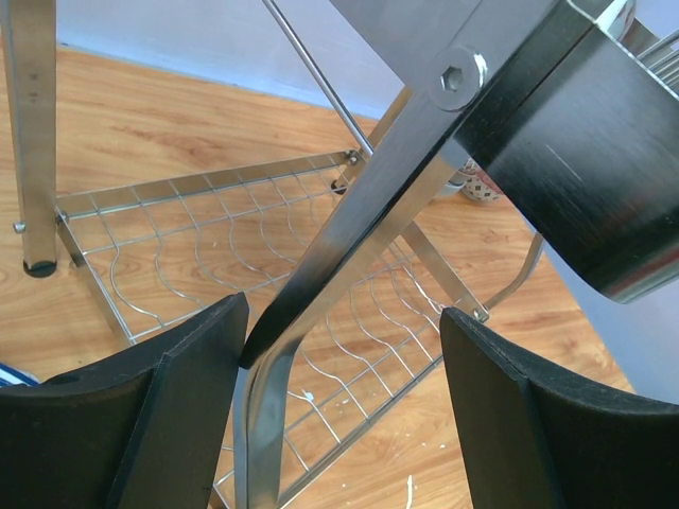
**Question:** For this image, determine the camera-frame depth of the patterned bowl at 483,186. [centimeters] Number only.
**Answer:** 76

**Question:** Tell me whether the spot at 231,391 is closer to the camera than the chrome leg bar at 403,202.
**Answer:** No

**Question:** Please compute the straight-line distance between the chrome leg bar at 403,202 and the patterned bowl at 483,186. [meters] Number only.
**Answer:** 0.73

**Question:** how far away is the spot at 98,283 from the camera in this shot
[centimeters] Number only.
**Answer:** 35

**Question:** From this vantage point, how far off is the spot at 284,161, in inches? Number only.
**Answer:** 23

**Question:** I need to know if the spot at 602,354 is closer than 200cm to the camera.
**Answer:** Yes

